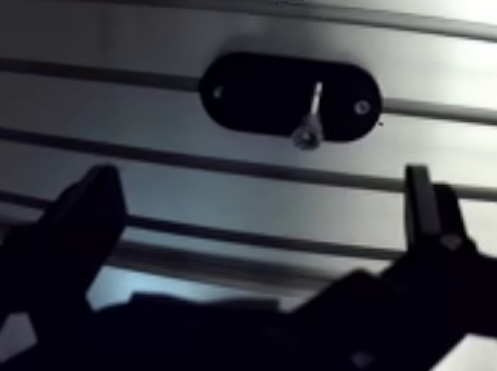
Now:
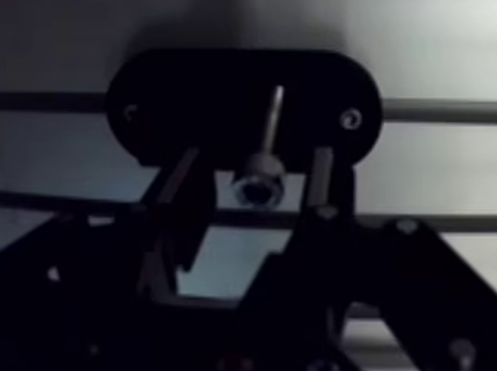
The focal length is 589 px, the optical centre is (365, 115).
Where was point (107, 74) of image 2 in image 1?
[203, 65]
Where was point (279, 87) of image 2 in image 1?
[319, 83]
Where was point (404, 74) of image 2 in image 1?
[399, 83]
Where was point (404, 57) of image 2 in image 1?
[401, 72]
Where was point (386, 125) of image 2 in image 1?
[383, 115]
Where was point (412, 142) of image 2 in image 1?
[399, 128]
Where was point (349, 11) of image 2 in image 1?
[370, 40]
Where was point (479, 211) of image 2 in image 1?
[443, 181]
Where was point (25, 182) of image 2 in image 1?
[124, 137]
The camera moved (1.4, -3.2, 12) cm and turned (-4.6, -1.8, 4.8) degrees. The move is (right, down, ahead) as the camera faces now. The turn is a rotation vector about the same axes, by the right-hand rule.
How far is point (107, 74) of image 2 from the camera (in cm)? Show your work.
Match in image 1: (203, 65)
Lens distortion: too large to triangulate
Depth ≈ 21.3 cm
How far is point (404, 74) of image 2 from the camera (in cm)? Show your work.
Match in image 1: (399, 83)
Lens distortion: small
Without the rotation = (399, 83) rotated by (4.6, 1.8, -4.8) degrees = (413, 32)
Disparity in y = 32 - 74 = -42 px
Pixels from centre = 32 - 115 = -83 px
Depth = (focal length · move down - pixels from centre · move ahead) / disparity = (589 · (-3.2) - (-83) · 12) / (-42) = (-1884.8 - (-996)) / (-42) = -888.8 / (-42) = 21.2 cm
